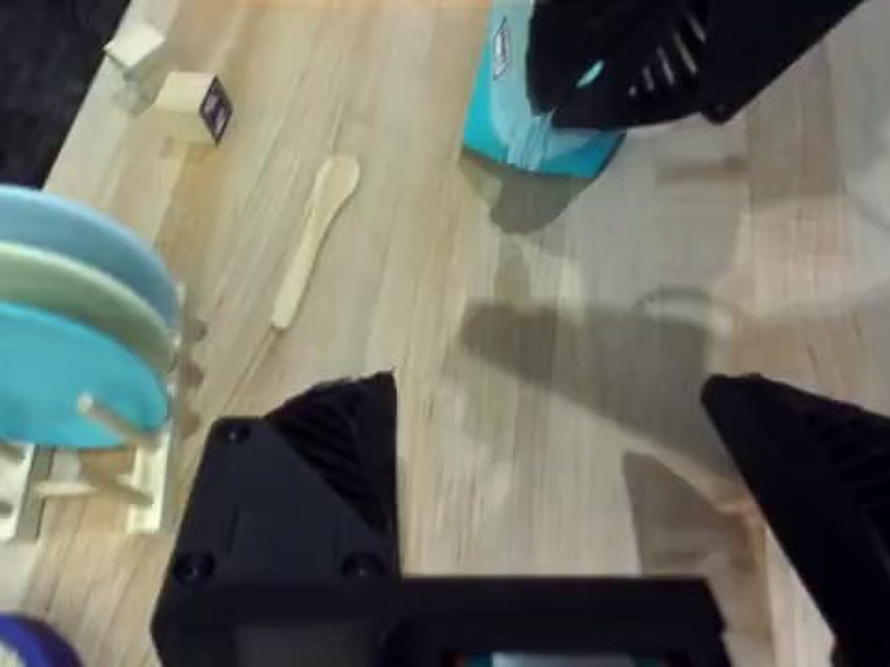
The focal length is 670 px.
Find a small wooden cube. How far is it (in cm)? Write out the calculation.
Location: (191, 112)
Endpoints: (175, 138), (213, 76)
Size in pixels = √((213 − 175)² + (138 − 76)²) = 73 px
Actual size ≈ 4.4 cm
Depth = focal length × actual size / size in pixels = 670 × 4.4 / 73 = 40.4 cm
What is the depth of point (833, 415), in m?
0.18
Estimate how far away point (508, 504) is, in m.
0.30
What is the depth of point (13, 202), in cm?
25.8
